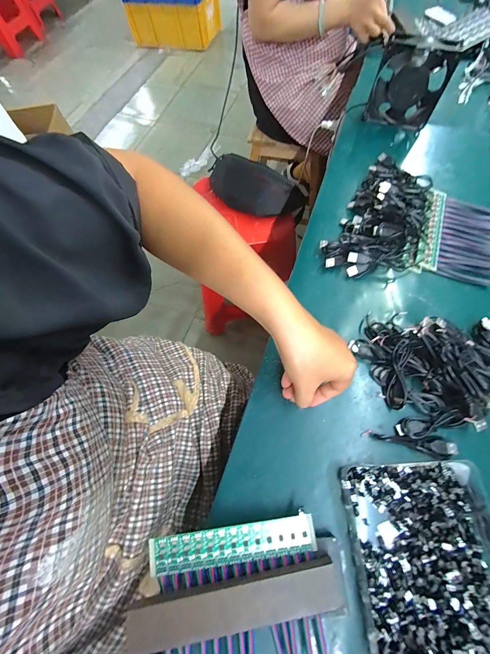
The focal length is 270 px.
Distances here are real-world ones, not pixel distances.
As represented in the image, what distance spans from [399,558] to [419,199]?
1.603ft

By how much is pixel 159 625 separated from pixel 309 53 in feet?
4.015

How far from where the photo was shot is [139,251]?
9.25 inches

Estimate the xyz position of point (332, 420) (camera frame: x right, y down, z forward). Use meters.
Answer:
(0.108, 0.115, 0.337)

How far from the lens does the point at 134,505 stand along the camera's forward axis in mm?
309

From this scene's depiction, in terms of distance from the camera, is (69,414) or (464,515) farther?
(464,515)

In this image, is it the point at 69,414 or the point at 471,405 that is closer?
the point at 69,414

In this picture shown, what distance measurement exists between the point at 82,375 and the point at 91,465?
11.6 cm

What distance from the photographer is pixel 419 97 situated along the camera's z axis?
0.496 meters

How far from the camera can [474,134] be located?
0.533m

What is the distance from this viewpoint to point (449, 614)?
253 mm

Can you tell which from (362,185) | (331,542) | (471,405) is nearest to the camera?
(331,542)

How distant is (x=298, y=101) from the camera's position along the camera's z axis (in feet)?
2.744

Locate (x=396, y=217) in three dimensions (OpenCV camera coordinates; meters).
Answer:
(0.230, -0.166, 0.415)

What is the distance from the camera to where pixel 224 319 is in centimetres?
105.9

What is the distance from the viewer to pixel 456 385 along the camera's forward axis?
12.58 inches

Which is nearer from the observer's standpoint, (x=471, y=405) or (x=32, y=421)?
(x=32, y=421)

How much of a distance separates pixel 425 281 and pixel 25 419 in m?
0.490

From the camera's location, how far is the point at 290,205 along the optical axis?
767 millimetres

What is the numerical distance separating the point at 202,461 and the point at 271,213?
2.046 ft

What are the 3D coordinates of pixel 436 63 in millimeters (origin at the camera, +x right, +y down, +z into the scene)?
(330, -453, 470)

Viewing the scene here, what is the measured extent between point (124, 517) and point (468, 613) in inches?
14.05

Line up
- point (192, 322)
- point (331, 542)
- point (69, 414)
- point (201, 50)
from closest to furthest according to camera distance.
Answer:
point (69, 414) < point (331, 542) < point (192, 322) < point (201, 50)
